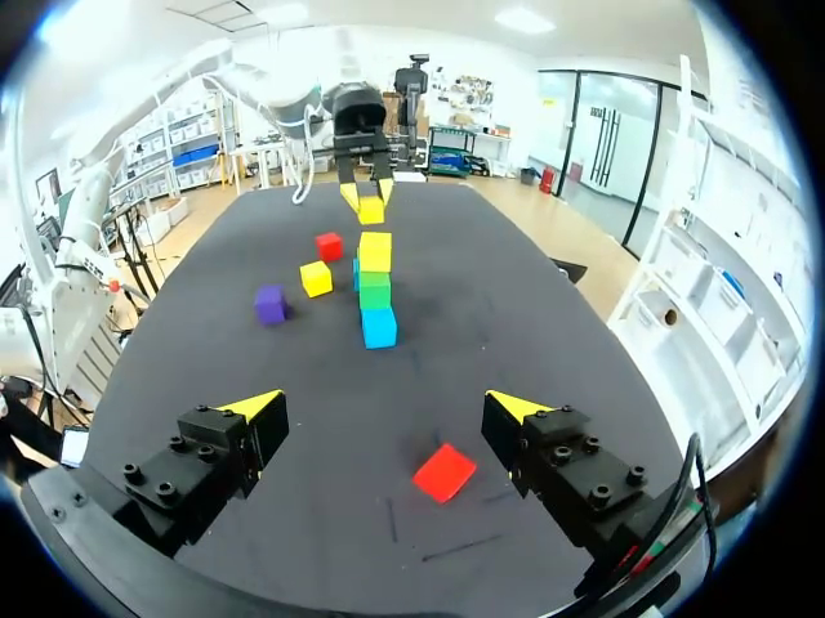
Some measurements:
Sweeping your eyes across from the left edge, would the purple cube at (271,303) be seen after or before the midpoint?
Before.
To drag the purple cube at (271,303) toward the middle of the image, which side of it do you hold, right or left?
Right.
